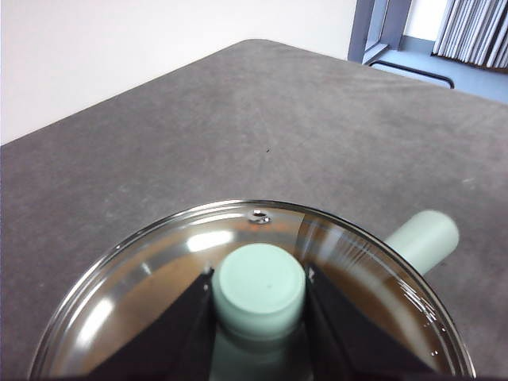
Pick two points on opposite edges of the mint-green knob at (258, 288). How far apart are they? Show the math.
True size: about 3.1 cm
Opposite edges: (258, 244), (258, 340)
Size in the image = 340 - 244 = 96 px
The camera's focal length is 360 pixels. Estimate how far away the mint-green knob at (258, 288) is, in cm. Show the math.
Depth = focal length * true size / size in the image = 360 * 3.1 / 96 = 11.6 cm
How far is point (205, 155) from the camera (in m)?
0.49
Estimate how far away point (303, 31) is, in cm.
101.8
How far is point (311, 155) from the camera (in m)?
0.49
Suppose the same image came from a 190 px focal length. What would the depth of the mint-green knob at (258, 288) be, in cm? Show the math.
Depth = focal length * true size / size in the image = 190 * 3.1 / 96 = 6.1 cm
